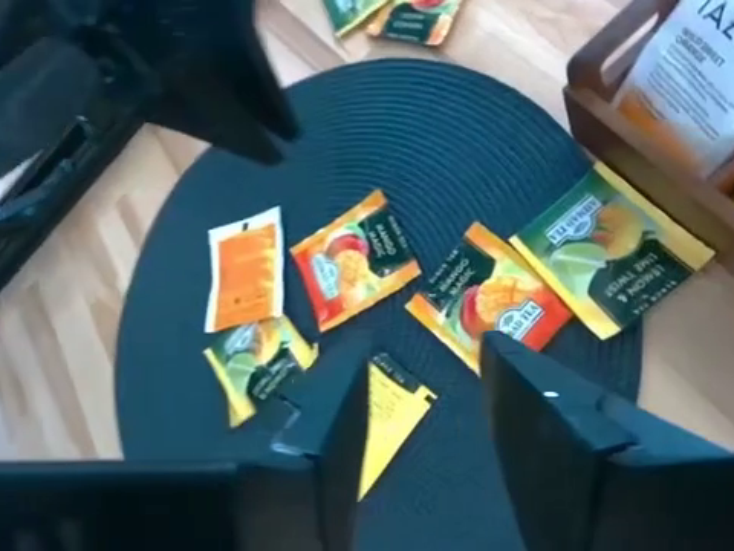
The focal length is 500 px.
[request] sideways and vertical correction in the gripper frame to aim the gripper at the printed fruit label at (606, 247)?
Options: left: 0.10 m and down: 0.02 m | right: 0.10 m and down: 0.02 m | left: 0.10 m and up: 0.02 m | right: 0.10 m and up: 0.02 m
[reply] right: 0.10 m and down: 0.02 m
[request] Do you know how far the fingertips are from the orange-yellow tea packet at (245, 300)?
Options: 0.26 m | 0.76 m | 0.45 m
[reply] 0.26 m
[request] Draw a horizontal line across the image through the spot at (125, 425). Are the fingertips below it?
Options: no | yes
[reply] no
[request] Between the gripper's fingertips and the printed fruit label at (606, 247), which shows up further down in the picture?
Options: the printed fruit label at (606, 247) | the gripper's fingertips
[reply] the gripper's fingertips
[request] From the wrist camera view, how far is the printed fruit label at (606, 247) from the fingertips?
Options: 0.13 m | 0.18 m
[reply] 0.18 m
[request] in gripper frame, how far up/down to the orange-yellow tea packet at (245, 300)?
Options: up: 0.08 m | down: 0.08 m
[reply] down: 0.08 m
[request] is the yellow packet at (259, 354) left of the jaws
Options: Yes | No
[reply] Yes
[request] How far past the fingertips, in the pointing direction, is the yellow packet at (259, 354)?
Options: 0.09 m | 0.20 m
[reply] 0.20 m
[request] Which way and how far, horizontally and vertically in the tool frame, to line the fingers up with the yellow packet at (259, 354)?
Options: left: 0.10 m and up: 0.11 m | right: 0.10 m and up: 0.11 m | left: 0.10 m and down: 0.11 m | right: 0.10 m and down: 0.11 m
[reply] left: 0.10 m and down: 0.11 m
